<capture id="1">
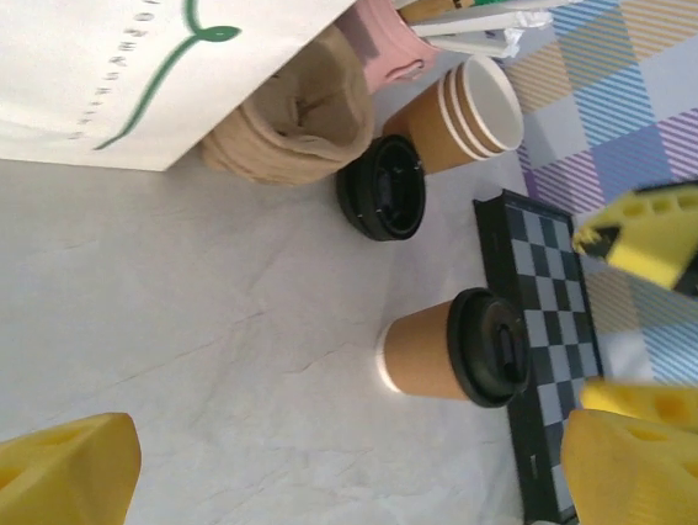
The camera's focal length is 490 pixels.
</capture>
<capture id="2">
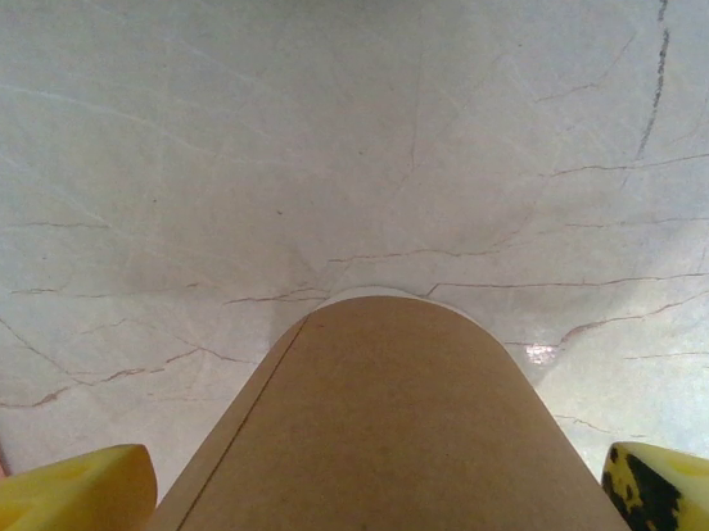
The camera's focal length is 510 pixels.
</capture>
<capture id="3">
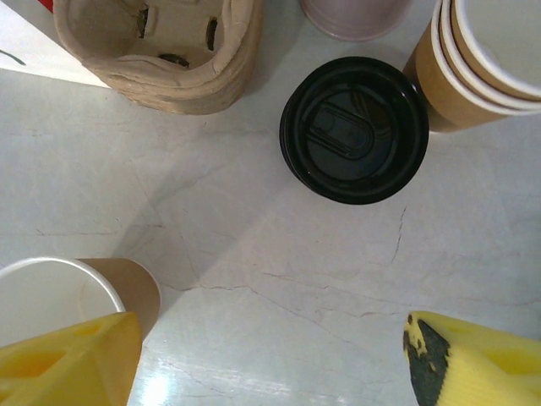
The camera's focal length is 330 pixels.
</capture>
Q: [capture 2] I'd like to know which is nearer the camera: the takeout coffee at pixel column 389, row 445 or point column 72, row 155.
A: The takeout coffee at pixel column 389, row 445, it seems.
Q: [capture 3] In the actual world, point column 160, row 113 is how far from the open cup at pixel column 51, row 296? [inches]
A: roughly 6.1 in
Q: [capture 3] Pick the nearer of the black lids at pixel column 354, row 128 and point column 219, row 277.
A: The black lids at pixel column 354, row 128 is closest.
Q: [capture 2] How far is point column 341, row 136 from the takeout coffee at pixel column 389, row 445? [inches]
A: I'd say 2.6 in.
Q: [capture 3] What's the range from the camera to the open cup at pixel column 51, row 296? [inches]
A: 8.7 in from the camera.
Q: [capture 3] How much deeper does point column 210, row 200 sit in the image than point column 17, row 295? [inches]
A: Close to 2.8 in.
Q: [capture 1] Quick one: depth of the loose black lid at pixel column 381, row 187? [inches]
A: 16.5 in.
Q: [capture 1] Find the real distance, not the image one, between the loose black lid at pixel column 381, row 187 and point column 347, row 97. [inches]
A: Estimated: 4.2 in.
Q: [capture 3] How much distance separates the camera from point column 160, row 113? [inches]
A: Estimated at 10.5 in.
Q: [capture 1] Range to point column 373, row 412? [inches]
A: It's 15.5 in away.
